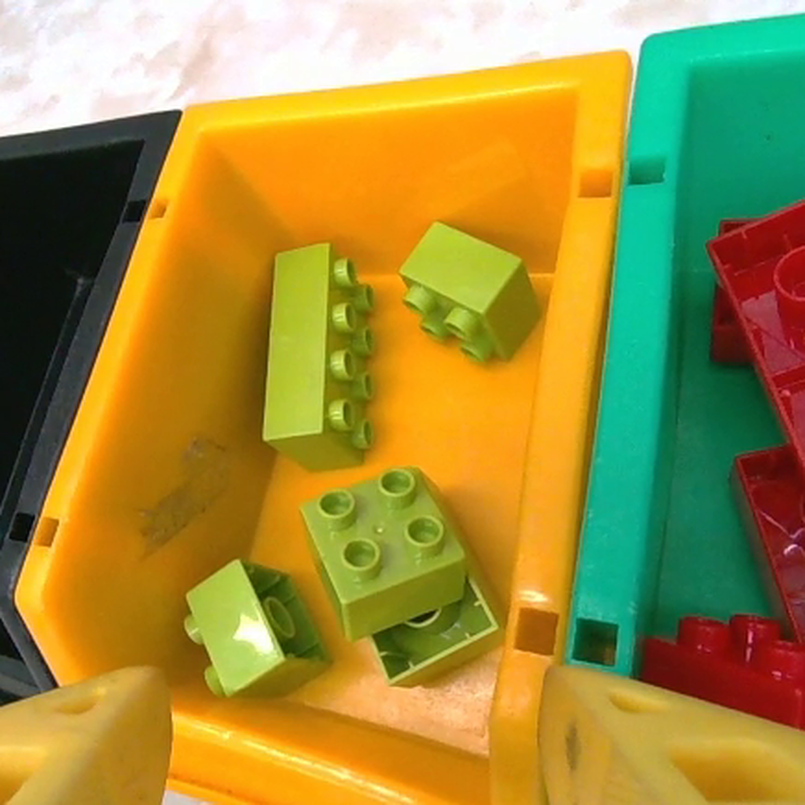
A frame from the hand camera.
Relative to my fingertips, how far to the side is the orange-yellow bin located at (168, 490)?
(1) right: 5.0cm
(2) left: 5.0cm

(2) left: 5.0cm

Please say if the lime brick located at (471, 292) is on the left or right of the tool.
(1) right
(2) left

(1) right

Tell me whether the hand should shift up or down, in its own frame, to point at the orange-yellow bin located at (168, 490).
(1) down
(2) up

(1) down

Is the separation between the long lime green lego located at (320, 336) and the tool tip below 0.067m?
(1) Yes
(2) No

(2) No

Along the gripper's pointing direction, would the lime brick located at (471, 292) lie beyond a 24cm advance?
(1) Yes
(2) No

(2) No

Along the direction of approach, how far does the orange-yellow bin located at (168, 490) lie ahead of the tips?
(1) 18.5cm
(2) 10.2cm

(2) 10.2cm

